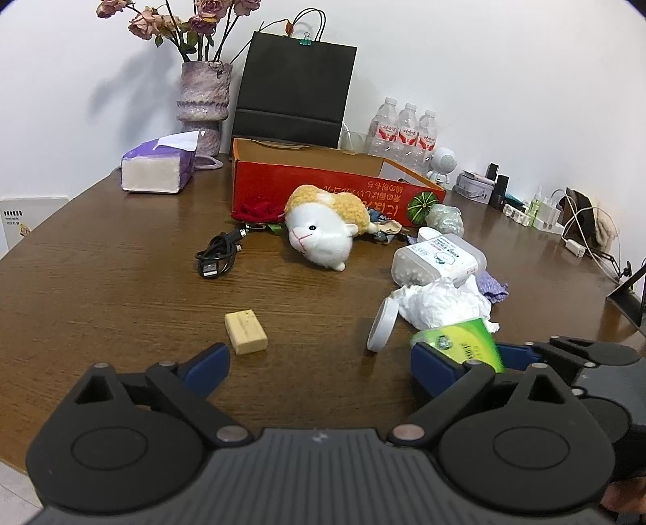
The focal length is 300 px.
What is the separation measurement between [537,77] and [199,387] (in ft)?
4.15

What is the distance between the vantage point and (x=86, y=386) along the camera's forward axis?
2.62 inches

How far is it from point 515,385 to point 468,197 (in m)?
0.91

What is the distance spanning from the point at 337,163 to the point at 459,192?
0.50m

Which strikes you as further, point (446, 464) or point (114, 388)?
point (114, 388)

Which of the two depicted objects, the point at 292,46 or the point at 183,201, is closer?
the point at 183,201

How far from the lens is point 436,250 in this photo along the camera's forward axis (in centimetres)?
28.6

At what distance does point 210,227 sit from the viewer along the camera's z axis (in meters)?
0.34

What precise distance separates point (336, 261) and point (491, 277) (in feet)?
0.79

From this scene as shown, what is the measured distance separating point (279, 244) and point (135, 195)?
26.3cm

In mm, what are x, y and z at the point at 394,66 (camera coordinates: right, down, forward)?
(202, -573, 684)

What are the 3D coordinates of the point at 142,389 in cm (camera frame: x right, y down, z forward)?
(-5.7, 3.8, 7.9)

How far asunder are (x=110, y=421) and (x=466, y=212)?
0.76m

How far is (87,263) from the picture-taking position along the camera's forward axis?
232 millimetres

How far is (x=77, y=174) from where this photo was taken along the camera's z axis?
2.233 feet

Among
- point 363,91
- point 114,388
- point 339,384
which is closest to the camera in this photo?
point 114,388

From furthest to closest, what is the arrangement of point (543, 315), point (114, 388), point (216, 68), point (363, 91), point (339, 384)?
point (363, 91) → point (216, 68) → point (543, 315) → point (339, 384) → point (114, 388)

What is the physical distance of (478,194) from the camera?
33.41 inches

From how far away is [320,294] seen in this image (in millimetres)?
267

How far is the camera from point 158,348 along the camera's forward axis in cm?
17.8

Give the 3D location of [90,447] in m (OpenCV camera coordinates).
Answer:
(-0.049, 0.038, 0.042)

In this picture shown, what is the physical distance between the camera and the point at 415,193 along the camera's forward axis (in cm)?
43.4

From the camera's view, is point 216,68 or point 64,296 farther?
point 216,68
